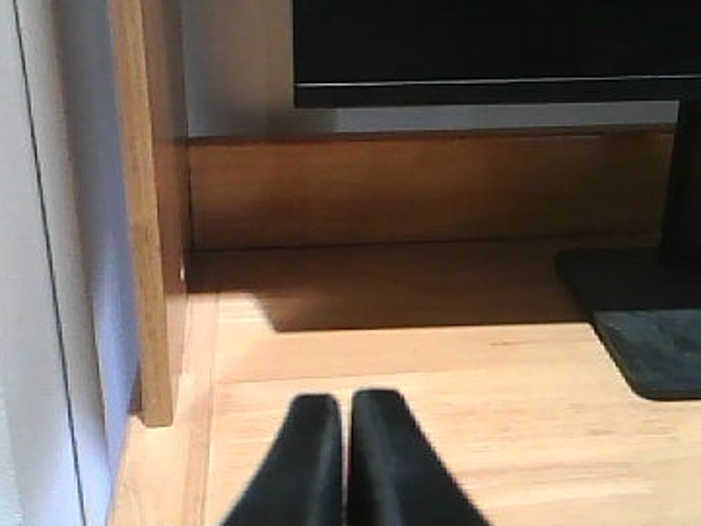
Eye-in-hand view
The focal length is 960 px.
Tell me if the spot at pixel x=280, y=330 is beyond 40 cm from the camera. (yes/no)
Yes.
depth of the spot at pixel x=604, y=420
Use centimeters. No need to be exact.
50
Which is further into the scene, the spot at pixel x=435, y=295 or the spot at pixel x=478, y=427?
spot at pixel x=435, y=295
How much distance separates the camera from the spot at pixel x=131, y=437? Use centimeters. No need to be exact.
48
